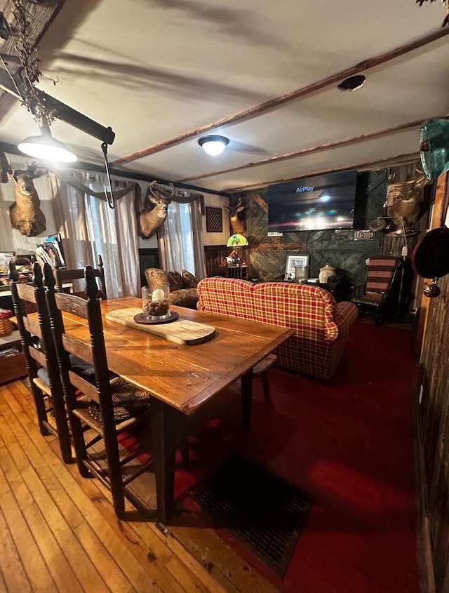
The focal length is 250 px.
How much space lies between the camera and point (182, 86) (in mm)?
1939

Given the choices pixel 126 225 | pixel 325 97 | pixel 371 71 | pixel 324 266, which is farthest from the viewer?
pixel 324 266

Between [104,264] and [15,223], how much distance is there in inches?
46.2

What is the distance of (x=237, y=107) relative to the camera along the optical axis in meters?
2.27

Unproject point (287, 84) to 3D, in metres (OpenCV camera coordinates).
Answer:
(0.50, -1.66, 1.94)

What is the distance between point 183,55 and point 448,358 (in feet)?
7.52

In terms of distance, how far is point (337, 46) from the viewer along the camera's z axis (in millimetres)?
1563

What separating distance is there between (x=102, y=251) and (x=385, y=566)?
13.9ft

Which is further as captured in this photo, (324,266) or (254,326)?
(324,266)

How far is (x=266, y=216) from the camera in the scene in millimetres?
5668

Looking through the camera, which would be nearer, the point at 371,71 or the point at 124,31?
the point at 124,31

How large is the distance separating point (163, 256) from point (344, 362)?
352 centimetres

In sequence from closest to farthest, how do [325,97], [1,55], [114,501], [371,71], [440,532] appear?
[440,532]
[114,501]
[1,55]
[371,71]
[325,97]

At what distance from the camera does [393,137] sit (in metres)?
3.04

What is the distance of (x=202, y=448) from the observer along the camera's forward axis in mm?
1662

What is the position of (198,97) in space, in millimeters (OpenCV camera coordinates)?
(-217, -1687, 2092)

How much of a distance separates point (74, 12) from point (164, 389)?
195 cm

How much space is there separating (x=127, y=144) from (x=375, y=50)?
2.58 meters

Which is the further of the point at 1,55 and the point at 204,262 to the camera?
the point at 204,262

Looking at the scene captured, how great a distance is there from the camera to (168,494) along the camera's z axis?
1.20 metres

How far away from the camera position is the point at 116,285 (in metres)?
4.06

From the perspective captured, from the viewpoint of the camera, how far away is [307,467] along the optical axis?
1.51 meters

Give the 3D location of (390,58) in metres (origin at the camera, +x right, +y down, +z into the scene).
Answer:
(1.10, -1.58, 1.64)
